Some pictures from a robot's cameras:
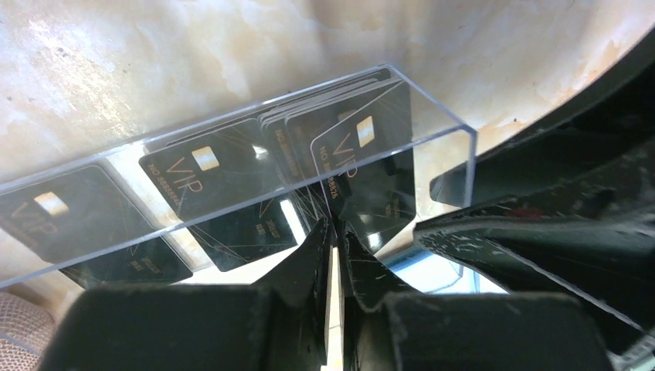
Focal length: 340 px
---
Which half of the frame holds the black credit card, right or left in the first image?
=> left
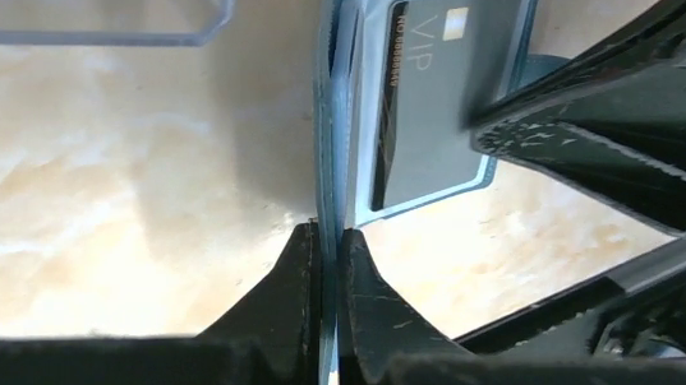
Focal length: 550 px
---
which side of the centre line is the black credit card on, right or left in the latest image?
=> right
